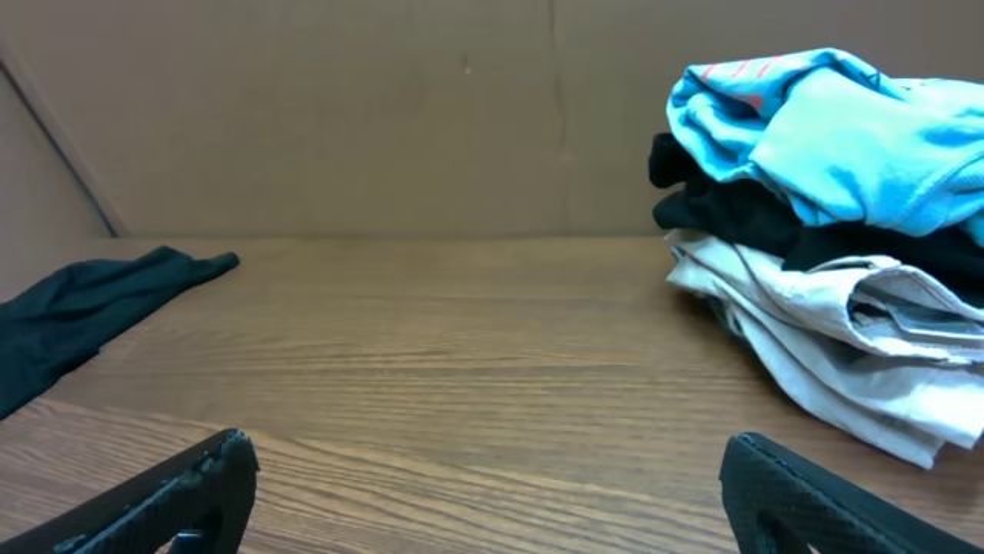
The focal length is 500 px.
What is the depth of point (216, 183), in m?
0.766
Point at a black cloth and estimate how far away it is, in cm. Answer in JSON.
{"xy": [732, 210], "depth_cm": 36.2}
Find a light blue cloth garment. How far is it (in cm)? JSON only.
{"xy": [858, 140], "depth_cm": 27.7}
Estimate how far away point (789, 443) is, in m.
0.313
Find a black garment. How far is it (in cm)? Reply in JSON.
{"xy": [89, 300], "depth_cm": 64.3}
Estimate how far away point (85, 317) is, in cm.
60.1
